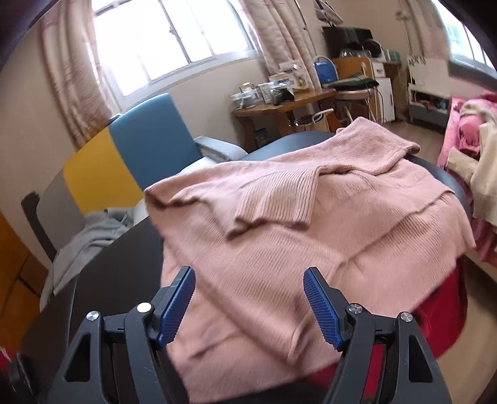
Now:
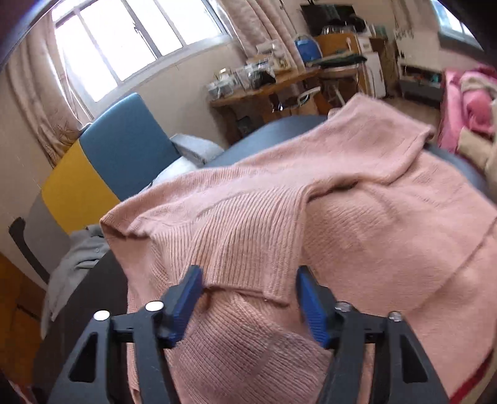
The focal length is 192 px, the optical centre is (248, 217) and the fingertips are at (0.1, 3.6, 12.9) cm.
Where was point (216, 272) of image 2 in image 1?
[262, 210]
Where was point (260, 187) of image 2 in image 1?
[288, 169]
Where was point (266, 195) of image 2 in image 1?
[294, 172]
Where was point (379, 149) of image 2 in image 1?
[370, 156]
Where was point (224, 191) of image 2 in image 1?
[260, 173]
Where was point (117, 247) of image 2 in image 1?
[155, 215]
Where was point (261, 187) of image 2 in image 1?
[289, 169]
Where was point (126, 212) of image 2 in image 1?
[171, 186]
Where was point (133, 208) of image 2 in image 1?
[177, 184]
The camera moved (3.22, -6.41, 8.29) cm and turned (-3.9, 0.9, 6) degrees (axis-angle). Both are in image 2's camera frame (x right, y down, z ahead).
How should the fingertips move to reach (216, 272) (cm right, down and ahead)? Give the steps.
Same point in image 1: (262, 210)
Lens distortion: small
With the camera's turn undone = (262, 210) rotated by (3.9, -0.9, -6) degrees = (258, 196)
Parallax in y = 196 - 272 = -76 px
Pixels from centre = 196 - 217 = -21 px
Depth = (focal length * move down - pixels from centre * move ahead) / parallax = (192 * (-6.41) - (-21) * 8.29) / (-76) = (-1230.72 - (-174.09)) / (-76) = -1056.63 / (-76) = 13.9 cm
Right of the camera = (x - centre x) * depth / focal length = (216 - 248) * 13.9 / 192 = -2.3 cm
Down from the camera = (y - centre y) * depth / focal length = (272 - 217) * 13.9 / 192 = 4.0 cm
From the fingertips = (right, down, depth) - fingertips = (-2.3, 4.0, 13.9) - (0.1, 3.6, 12.9) = (-2.4, 0.4, 1.0) cm
Is that point where the fingertips would close? maybe
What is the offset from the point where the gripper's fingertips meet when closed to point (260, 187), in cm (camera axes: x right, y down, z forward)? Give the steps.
Same point in image 1: (288, 169)
Lens distortion: too large to triangulate
Depth by eye ~ 17.4 cm
Right of the camera = (x - centre x) * depth / focal length = (260 - 248) * 17.4 / 192 = 1.1 cm
Down from the camera = (y - centre y) * depth / focal length = (187 - 217) * 17.4 / 192 = -2.7 cm
From the fingertips = (right, down, depth) - fingertips = (1.1, -2.7, 17.4) - (0.1, 3.6, 12.9) = (1.0, -6.3, 4.5) cm
Is that point where the fingertips would close? no
